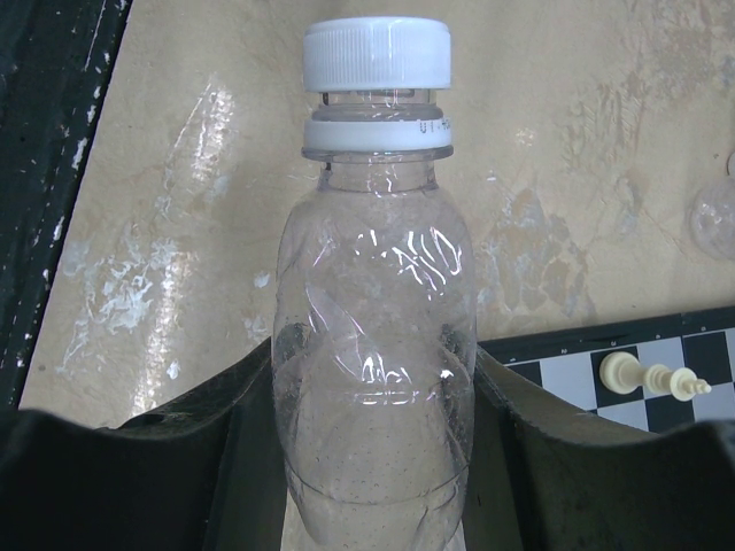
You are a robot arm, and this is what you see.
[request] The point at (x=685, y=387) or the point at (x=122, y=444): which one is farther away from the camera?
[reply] The point at (x=685, y=387), I'd say.
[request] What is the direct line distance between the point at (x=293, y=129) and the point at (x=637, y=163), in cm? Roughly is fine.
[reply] I'd say 25 cm.
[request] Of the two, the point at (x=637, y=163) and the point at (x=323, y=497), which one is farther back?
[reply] The point at (x=637, y=163) lies farther out.
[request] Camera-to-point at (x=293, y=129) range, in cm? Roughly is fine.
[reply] I'd say 27 cm.
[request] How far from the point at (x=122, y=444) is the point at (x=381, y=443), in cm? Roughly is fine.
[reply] Around 6 cm.
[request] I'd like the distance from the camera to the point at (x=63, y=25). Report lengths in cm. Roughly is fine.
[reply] It's roughly 25 cm from the lens.
